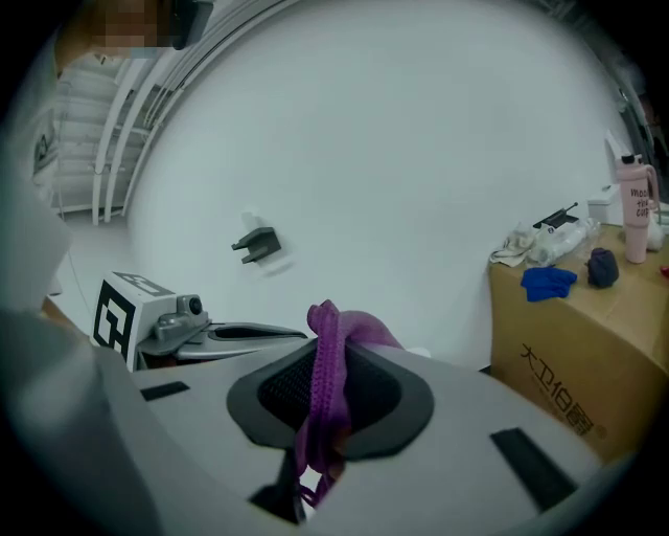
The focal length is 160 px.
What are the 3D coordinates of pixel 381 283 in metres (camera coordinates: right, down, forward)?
(0.162, 0.067, 0.562)

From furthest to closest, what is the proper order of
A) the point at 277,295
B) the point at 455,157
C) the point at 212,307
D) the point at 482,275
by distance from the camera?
the point at 212,307
the point at 277,295
the point at 482,275
the point at 455,157

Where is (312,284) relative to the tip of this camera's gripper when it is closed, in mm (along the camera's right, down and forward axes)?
(-90, 24, 514)

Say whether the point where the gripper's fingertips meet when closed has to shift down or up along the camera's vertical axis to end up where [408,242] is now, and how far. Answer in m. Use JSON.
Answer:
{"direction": "up", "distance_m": 0.129}

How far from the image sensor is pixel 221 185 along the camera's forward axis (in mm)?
604

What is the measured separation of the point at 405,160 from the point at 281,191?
45.4cm

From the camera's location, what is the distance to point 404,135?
423 millimetres

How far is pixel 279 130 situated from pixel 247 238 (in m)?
0.448

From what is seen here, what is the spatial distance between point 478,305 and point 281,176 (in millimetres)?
922

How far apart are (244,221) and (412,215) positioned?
1.992 ft

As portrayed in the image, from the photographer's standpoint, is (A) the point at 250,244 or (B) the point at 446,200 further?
(A) the point at 250,244

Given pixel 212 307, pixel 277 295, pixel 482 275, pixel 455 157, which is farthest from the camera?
pixel 212 307

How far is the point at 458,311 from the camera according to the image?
522 mm

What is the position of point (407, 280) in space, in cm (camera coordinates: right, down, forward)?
(25.4, 5.5, 53.9)

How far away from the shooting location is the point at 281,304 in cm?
67.7

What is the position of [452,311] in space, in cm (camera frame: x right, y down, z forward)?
(45.3, 18.3, 52.7)

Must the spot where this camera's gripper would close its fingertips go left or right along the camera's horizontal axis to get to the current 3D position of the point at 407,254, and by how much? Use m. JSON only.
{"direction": "right", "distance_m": 0.251}

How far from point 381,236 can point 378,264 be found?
99 millimetres

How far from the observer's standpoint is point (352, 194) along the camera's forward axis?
1.669 feet

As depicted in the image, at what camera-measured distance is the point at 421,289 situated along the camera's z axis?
0.535m

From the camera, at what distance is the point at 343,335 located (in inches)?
3.75

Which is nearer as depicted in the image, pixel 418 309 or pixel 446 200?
pixel 446 200

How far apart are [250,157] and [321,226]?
442 mm

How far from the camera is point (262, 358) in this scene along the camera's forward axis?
7.0 centimetres

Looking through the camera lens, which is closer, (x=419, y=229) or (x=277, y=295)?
(x=419, y=229)

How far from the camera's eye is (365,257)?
0.552 m

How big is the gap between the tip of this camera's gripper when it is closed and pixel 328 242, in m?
0.479
